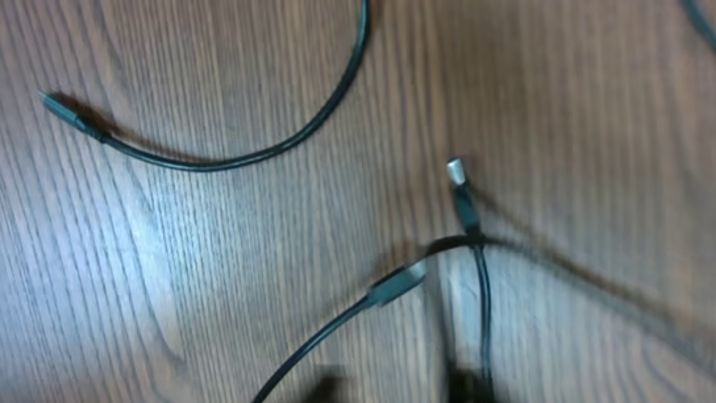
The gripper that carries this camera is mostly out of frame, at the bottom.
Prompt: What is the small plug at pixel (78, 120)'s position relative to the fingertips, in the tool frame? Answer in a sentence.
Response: The fingertips will meet the small plug at pixel (78, 120) after a gripper-frame move of 0.169 metres to the left, 0.030 metres up and 0.153 metres forward.

